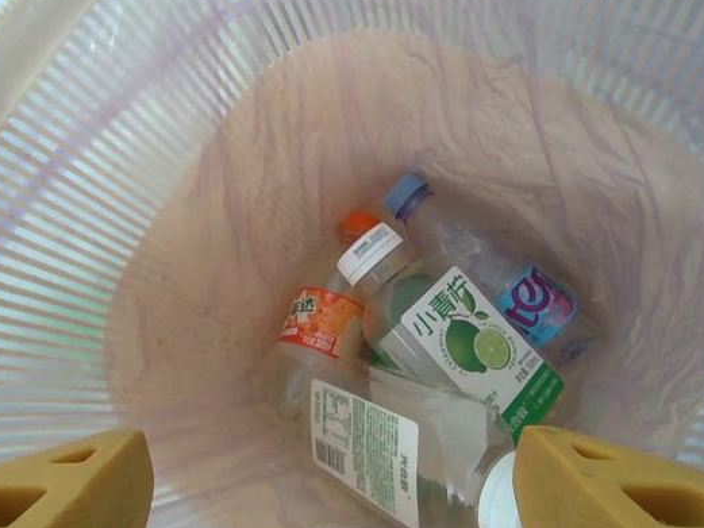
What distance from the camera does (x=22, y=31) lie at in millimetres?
169

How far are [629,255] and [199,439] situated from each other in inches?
9.23

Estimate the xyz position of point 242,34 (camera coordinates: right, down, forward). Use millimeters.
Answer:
(-50, -105, 239)

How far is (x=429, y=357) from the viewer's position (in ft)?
0.953

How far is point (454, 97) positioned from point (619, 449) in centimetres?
24.0

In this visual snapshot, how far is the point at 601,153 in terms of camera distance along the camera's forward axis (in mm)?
246

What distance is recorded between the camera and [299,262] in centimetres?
37.0

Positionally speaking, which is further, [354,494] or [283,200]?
[283,200]

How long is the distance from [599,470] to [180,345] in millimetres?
244

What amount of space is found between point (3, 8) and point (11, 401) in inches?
5.06

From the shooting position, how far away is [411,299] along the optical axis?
0.301 metres

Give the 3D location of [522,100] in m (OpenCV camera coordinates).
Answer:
(0.082, -0.079, 0.258)

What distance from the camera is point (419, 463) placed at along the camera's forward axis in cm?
24.0

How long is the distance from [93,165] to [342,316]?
19.4cm

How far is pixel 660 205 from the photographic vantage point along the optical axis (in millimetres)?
230

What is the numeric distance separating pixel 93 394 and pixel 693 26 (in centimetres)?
24.9

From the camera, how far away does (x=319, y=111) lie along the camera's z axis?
30.9 cm

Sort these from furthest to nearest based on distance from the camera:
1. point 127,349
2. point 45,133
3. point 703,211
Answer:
point 127,349 → point 703,211 → point 45,133

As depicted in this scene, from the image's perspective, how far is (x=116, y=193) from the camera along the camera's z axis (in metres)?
0.220

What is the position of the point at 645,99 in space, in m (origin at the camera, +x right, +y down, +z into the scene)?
(0.110, -0.062, 0.203)

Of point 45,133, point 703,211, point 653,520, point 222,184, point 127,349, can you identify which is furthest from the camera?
point 222,184

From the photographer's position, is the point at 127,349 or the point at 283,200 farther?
the point at 283,200

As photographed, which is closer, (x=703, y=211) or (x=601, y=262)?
(x=703, y=211)
